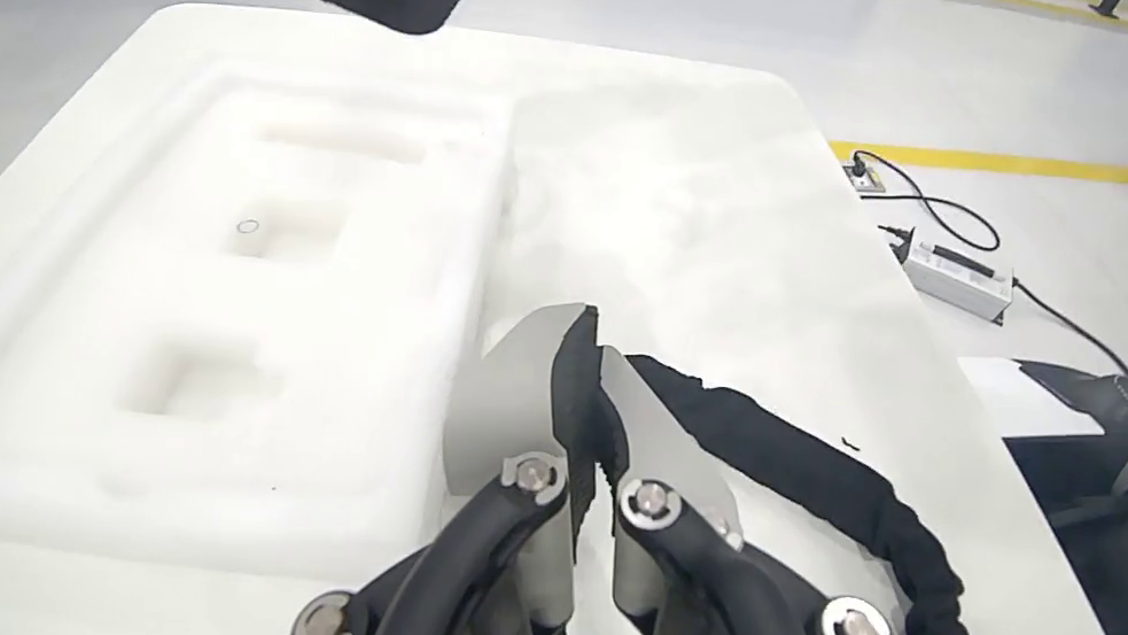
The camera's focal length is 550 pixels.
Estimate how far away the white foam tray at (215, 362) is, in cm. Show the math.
Actual span ≈ 19.7 cm
Edge pixels: (8, 268), (458, 359)
Span in pixels = √((458 − 8)² + (359 − 268)²) = 459 px
Distance from the camera = focal length × actual span / span in pixels = 550 × 19.7 / 459 = 23.6 cm
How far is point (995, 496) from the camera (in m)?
0.282
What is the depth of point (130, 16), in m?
1.629
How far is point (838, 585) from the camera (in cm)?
24.0
